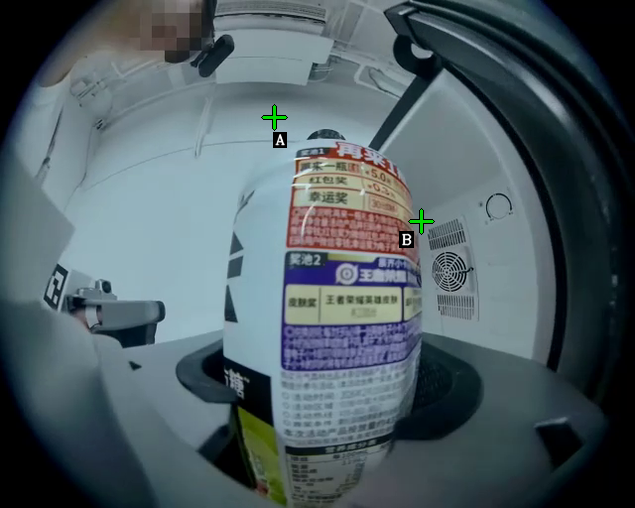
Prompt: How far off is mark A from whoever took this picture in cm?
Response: 101.8

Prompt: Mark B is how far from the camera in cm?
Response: 30.7

